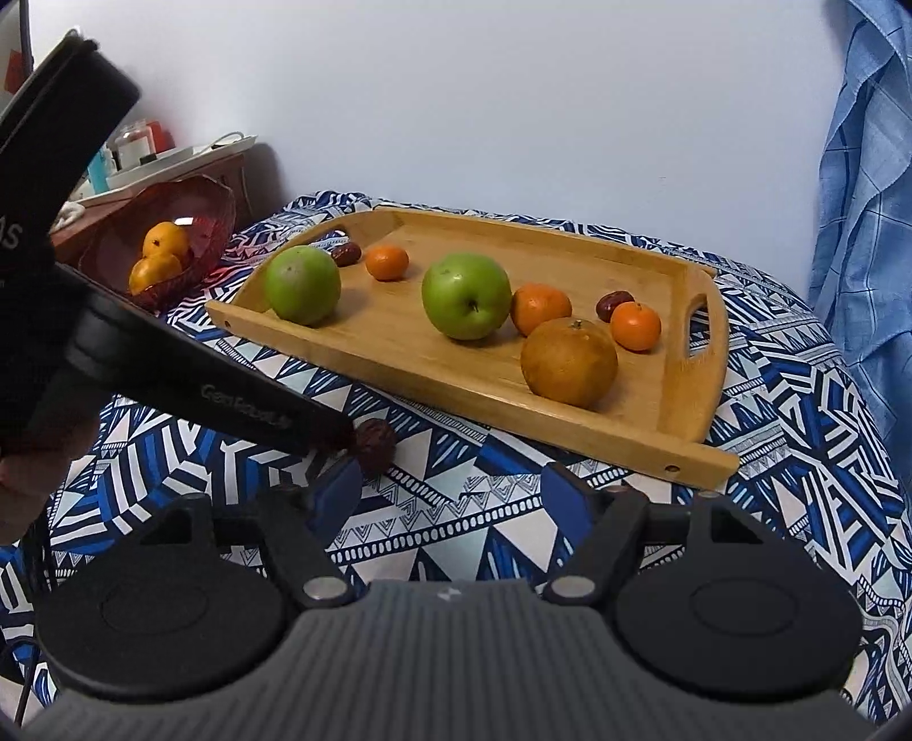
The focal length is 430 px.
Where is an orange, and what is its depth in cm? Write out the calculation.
Pixel: (536, 304)
Edge pixels: (510, 317), (563, 292)
Size in the image = √((563 - 510)² + (317 - 292)²) = 59 px
Physical size ≈ 3.7 cm
Depth = focal length × physical size / size in the image = 430 × 3.7 / 59 = 27.0 cm
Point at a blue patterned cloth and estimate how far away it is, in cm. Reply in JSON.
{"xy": [454, 508], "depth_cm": 19.2}
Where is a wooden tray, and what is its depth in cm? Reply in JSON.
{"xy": [400, 341], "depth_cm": 28.3}
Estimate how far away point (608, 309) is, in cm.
28.6
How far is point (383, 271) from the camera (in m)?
0.343
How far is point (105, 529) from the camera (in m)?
0.175
